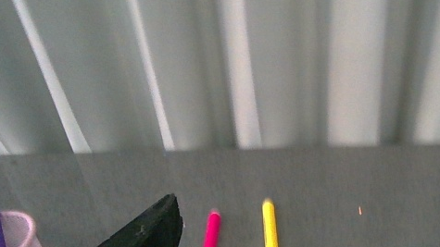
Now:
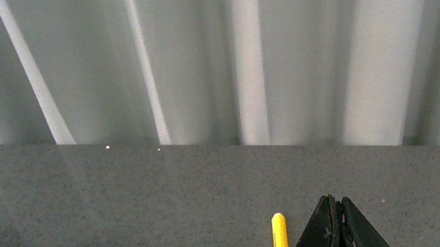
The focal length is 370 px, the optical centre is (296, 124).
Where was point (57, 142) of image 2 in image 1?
[75, 151]
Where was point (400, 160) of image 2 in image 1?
[377, 156]
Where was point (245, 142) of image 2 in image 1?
[241, 146]
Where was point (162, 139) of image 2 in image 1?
[166, 143]
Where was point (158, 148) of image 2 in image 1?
[164, 154]
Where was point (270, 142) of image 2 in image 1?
[263, 144]
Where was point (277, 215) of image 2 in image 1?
[267, 203]
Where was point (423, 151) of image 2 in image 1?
[398, 148]
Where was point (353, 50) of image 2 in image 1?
[331, 61]
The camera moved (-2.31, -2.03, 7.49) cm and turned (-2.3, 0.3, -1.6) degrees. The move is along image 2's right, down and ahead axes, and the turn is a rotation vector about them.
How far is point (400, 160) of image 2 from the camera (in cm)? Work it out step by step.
In image 1: (377, 156)
Lens distortion: small
Corrected for the turn = (377, 156) rotated by (2.3, -0.3, 1.6) degrees = (374, 143)
Disparity in x = 374 - 400 = -26 px
Pixels from centre = 374 - 296 = 78 px
Depth = (focal length * move right - pixels from centre * move ahead) / disparity = (370 * (-2.31) - 78 * 7.49) / (-26) = (-854.7 - 584.22) / (-26) = -1438.92 / (-26) = 55.3 cm
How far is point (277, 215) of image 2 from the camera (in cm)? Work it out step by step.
In image 1: (267, 203)
Lens distortion: small
Corrected for the turn = (267, 203) rotated by (2.3, -0.3, 1.6) degrees = (263, 187)
Disparity in y = 187 - 215 = -28 px
Pixels from centre = 187 - 124 = 63 px
Depth = (focal length * move down - pixels from centre * move ahead) / disparity = (370 * (-2.03) - 63 * 7.49) / (-28) = (-751.1 - 471.87) / (-28) = -1222.97 / (-28) = 43.7 cm
